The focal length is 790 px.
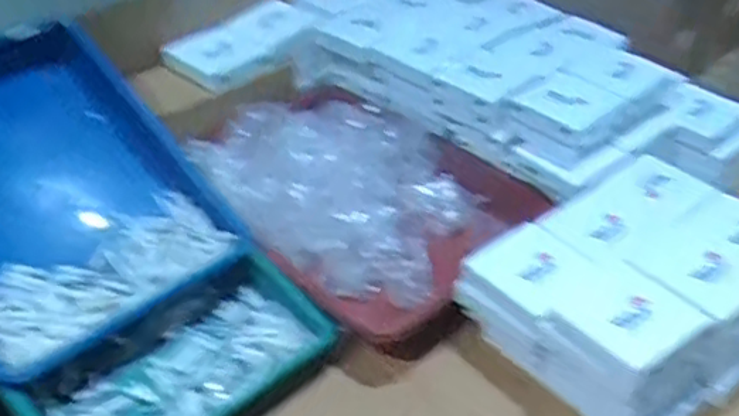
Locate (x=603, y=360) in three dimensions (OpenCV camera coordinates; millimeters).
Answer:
(171, 111, 574)

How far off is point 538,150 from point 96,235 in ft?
1.364

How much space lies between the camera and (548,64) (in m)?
0.811

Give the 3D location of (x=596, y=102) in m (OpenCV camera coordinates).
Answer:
(0.219, -0.102, 0.760)

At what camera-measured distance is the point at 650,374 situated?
21.51 inches

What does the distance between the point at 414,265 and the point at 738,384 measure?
0.970ft

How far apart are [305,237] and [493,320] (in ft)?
0.645

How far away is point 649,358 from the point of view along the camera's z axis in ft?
1.822

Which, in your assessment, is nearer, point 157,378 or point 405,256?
point 157,378

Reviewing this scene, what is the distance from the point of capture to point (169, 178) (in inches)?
28.63

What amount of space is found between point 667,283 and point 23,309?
0.504 meters

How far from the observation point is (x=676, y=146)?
2.629ft

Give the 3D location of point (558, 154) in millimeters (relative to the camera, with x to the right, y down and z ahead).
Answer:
(180, -51, 751)

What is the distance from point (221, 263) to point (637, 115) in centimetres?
43.1

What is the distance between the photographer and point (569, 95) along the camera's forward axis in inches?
30.41

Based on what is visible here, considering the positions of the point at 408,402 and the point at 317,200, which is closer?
the point at 408,402

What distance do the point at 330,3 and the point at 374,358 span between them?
452 millimetres

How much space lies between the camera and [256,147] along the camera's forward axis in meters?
0.777

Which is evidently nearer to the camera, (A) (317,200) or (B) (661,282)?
(B) (661,282)

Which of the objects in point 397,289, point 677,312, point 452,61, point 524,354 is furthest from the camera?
point 452,61

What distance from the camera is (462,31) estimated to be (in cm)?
88.9

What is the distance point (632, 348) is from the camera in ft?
1.842

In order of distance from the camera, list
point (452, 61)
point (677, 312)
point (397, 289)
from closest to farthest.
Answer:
point (677, 312) → point (397, 289) → point (452, 61)
